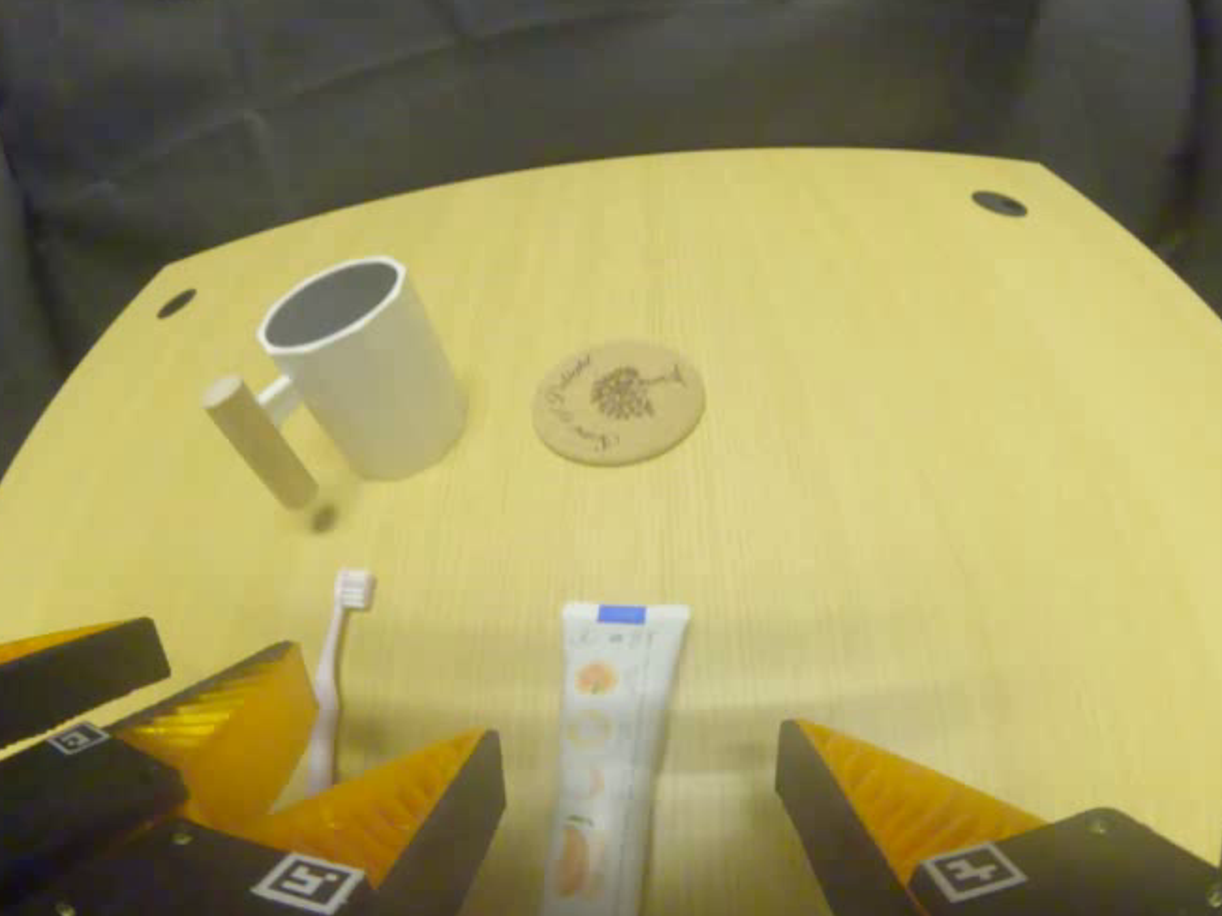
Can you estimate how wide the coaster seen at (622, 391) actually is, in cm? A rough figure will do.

Approximately 9 centimetres.

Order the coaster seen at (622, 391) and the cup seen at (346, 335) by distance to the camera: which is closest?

The cup.

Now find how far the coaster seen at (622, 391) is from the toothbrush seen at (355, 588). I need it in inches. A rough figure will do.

Approximately 7 inches.

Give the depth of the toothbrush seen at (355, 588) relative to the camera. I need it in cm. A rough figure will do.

Approximately 26 centimetres.

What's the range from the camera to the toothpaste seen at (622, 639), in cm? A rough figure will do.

Approximately 24 centimetres.

